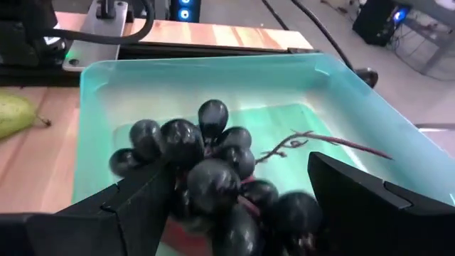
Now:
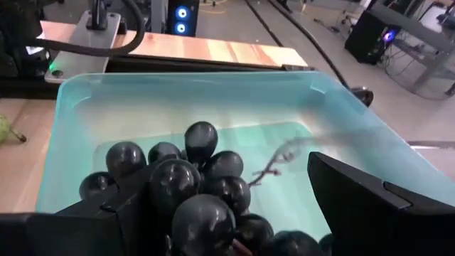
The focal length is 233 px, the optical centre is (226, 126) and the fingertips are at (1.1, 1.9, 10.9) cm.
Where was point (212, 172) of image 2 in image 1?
[223, 145]
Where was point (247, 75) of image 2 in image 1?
[253, 59]
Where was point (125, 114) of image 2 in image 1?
[140, 99]
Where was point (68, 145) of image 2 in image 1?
[93, 126]
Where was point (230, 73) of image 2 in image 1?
[237, 57]
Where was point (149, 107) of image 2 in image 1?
[162, 92]
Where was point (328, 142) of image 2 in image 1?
[332, 122]
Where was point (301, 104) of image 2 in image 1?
[306, 87]
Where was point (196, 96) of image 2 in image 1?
[206, 80]
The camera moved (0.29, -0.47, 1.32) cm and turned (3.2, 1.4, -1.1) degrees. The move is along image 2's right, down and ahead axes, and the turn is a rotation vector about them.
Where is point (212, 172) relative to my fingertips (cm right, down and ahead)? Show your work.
In image 1: (223, 145)
Lens distortion: small
Without the rotation = (223, 145) rotated by (-3.2, -1.4, 1.1) degrees = (217, 158)
Parallax in y = 158 − 172 = -14 px
Pixels from centre = 158 − 126 = 32 px
Depth = (focal length × move down − pixels from centre × move ahead) / parallax = (233 × (-0.47) − 32 × 1.32) / (-14) = (-109.51 − 42.24) / (-14) = -151.75 / (-14) = 10.8 cm
Right of the camera = (x − centre x) × depth / focal length = (212 − 226) × 10.8 / 233 = -0.6 cm
Down from the camera = (y − centre y) × depth / focal length = (172 − 126) × 10.8 / 233 = 2.1 cm
From the fingertips = (right, down, depth) − fingertips = (-0.6, 2.1, 10.8) − (1.1, 1.9, 10.9) = (-1.7, 0.2, -0.1) cm
Between the fingers? yes
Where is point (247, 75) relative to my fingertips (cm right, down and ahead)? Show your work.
In image 1: (253, 59)
Lens distortion: small
Without the rotation = (253, 59) rotated by (-3.2, -1.4, 1.1) degrees = (248, 73)
Parallax in y = 73 − 75 = -2 px, too small to triangulate
Depth ≈ 23.4 cm
Right of the camera = (x − centre x) × depth / focal length = (247 − 226) × 23.4 / 233 = 2.1 cm
Down from the camera = (y − centre y) × depth / focal length = (75 − 126) × 23.4 / 233 = -5.1 cm
From the fingertips = (right, down, depth) − fingertips = (2.1, -5.1, 23.4) − (1.1, 1.9, 10.9) = (1.0, -7.0, 12.5) cm
Between the fingers? no
